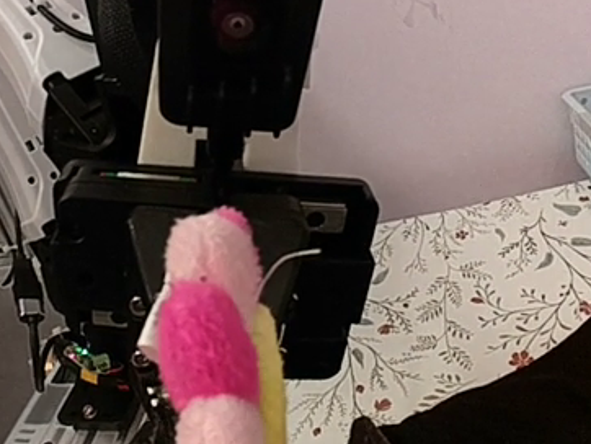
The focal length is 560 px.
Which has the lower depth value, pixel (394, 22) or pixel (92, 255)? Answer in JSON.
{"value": "pixel (92, 255)"}
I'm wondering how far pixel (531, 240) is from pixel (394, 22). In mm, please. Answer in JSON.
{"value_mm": 259}
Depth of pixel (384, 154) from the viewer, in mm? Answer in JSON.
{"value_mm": 612}
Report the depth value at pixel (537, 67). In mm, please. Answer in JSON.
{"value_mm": 552}
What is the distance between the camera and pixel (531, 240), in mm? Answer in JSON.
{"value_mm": 494}
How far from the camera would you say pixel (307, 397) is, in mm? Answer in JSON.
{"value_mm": 405}
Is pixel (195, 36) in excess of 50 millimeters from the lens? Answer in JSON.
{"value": true}
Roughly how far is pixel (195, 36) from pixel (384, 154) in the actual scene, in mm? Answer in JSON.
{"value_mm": 510}
